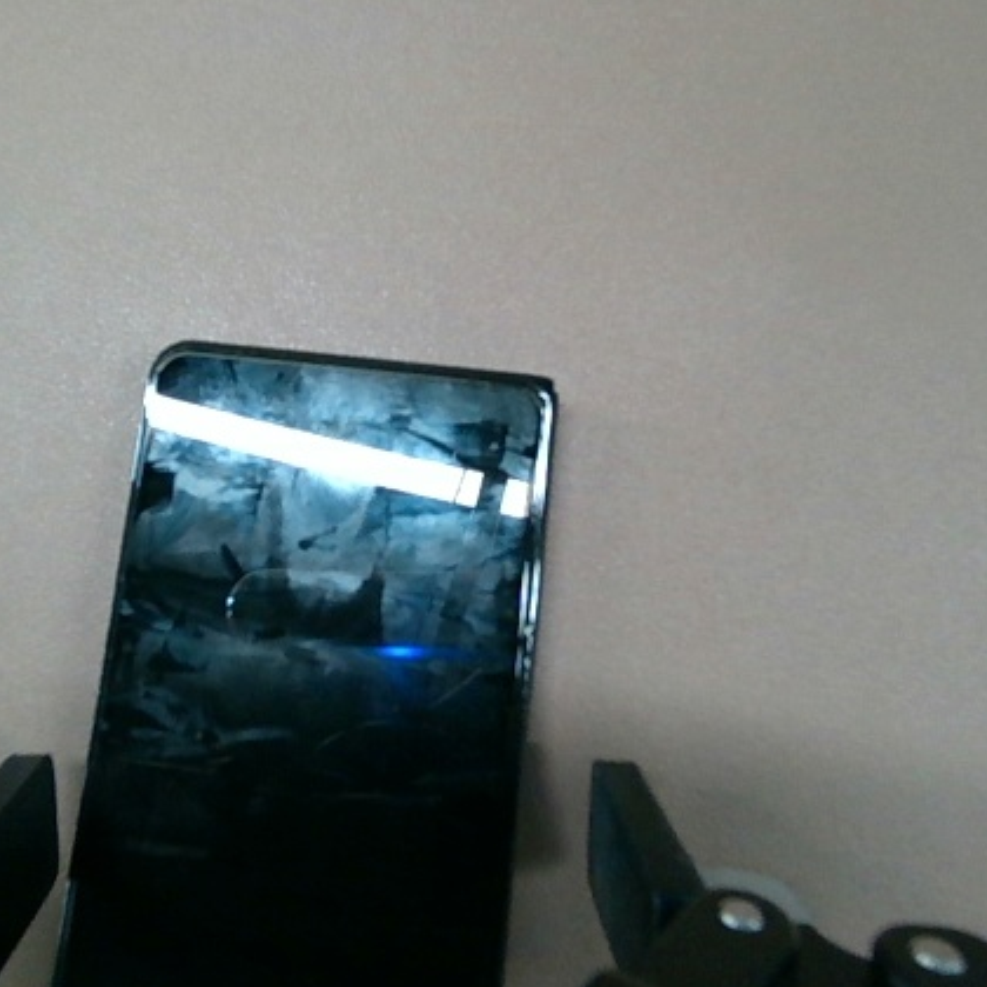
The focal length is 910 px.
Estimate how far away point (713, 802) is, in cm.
15.7
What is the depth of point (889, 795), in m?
0.157
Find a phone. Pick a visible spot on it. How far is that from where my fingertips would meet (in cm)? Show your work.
Where the fingertips would meet: pixel (331, 783), depth ≈ 16.4 cm
Phone: pixel (299, 814), depth ≈ 14.7 cm
Ahead = object depth - fingertip depth = 14.7 - 16.4 = -1.7 cm
Right of the fingertips ≈ -0.4 cm
Down from the fingertips ≈ -0.1 cm
Distance = √(ahead² + right² + down²) = √((-1.7)² + (-0.4)² + (-0.1)²) = 1.7 cm
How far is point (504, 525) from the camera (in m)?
0.154
